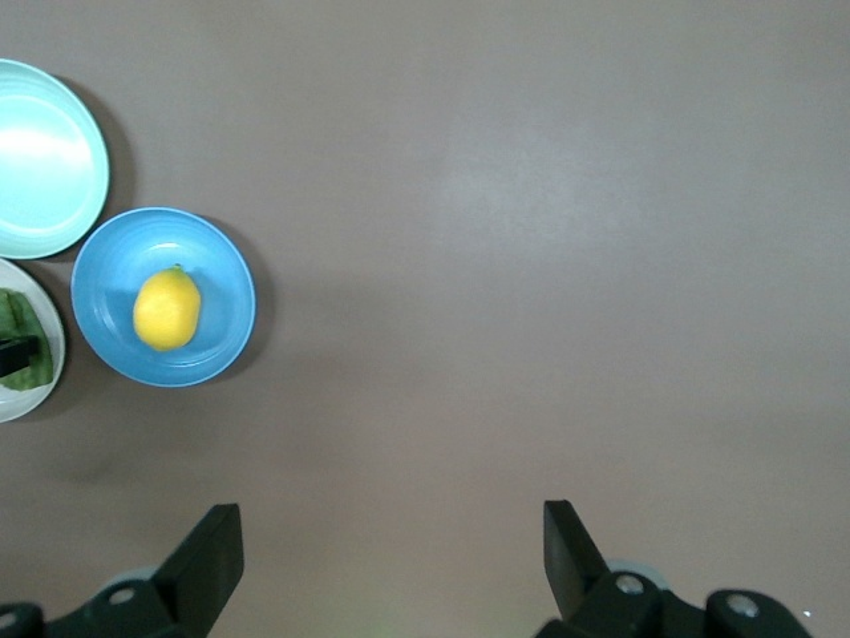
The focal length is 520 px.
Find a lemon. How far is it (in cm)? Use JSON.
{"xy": [168, 310], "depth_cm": 52.0}
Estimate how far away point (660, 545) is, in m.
0.648
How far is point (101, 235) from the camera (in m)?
0.545
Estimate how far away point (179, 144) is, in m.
0.554
